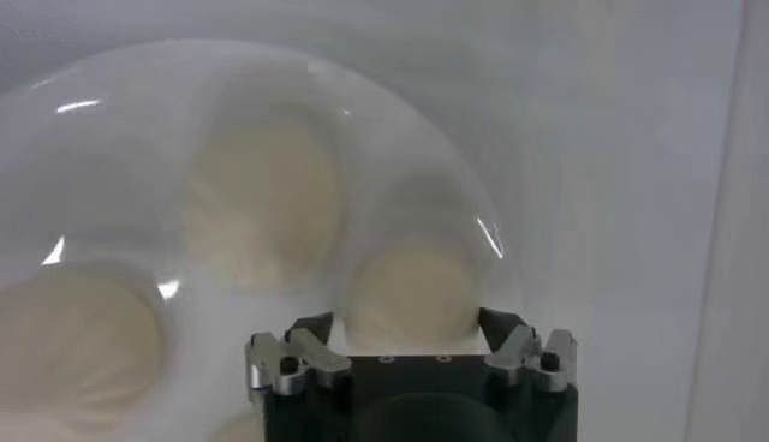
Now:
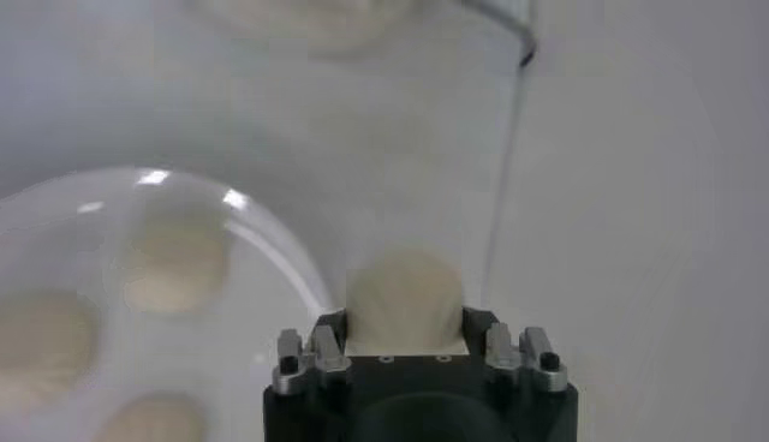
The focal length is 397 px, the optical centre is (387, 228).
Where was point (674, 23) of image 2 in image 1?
out of view
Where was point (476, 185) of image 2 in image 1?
[706, 49]
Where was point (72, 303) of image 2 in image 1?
[121, 282]
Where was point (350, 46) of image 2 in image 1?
out of view
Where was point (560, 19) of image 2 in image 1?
out of view
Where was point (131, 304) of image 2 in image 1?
[207, 278]
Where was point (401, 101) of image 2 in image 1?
out of view
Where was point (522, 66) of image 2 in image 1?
out of view
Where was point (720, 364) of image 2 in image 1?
out of view
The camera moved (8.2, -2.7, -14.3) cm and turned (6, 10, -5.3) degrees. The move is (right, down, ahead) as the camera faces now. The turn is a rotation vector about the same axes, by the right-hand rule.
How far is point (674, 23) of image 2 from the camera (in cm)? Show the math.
Same point in image 1: out of view, so can't triangulate
Depth ≈ 63.4 cm
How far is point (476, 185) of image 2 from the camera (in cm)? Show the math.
Same point in image 1: (706, 49)
Lens distortion: small
With the camera's turn undone = (706, 49) rotated by (-6, -10, 5.3) degrees = (608, 136)
Disparity in x = 608 - 476 = 132 px
Pixels from centre = 608 - 387 = 221 px
Depth = (focal length * move right - pixels from centre * move ahead) / disparity = (397 * 8.2 - 221 * (-14.3)) / 132 = (3255.4 - (-3160.3)) / 132 = 6415.7 / 132 = 48.6 cm
